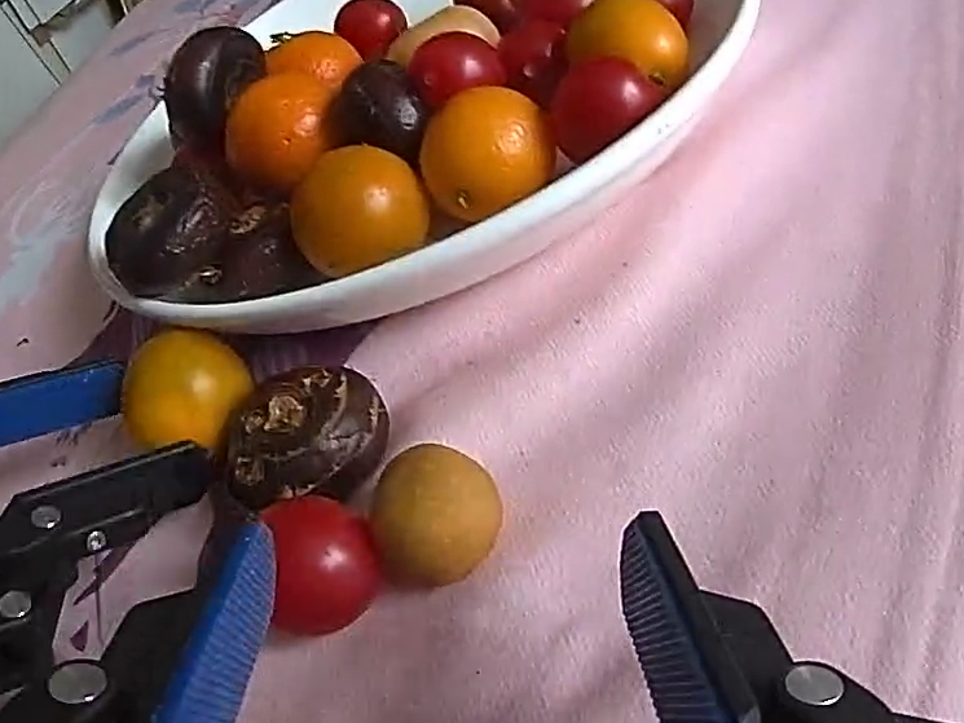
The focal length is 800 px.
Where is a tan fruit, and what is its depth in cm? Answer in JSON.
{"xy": [431, 515], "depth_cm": 15.0}
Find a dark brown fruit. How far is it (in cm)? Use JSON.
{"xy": [306, 430], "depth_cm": 17.8}
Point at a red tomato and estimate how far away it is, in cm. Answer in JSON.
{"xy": [321, 563], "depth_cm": 15.1}
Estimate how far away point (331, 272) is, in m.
0.213
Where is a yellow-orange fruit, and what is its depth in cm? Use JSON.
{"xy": [184, 386], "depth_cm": 19.8}
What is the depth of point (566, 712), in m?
0.130
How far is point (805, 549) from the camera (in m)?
0.132
